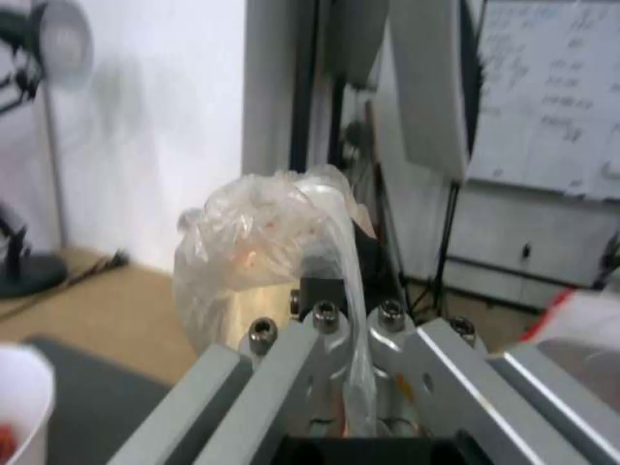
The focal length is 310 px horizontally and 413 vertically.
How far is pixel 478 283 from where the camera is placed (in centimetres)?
276.0

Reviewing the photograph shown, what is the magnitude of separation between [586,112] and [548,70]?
1.170 ft

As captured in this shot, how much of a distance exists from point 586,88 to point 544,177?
50.8cm

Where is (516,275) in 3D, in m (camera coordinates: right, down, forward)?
(1.741, 0.248, 2.676)

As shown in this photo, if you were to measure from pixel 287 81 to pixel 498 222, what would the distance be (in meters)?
2.447

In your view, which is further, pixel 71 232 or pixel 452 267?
pixel 452 267

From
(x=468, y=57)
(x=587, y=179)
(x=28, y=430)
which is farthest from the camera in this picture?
(x=587, y=179)

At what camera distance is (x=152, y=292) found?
0.747 m

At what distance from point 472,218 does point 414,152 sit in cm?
121.5

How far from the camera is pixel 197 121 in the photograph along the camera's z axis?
723 mm

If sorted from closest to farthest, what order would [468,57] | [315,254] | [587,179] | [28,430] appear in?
[315,254], [28,430], [468,57], [587,179]

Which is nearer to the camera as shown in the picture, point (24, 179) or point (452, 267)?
point (24, 179)

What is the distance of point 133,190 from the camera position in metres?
0.801

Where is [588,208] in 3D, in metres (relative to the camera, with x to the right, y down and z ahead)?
(2.212, -0.166, 2.510)

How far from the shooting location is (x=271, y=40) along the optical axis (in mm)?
767

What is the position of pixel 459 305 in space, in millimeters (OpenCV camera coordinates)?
(1270, 442, 2707)

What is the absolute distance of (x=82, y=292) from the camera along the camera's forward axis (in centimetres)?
71.4

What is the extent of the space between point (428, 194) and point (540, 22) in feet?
3.803

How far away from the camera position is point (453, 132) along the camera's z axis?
1.421 m

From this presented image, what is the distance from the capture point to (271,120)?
824 mm

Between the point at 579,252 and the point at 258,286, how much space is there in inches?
131.02

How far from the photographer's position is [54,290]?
0.706m

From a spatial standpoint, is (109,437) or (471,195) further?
(471,195)
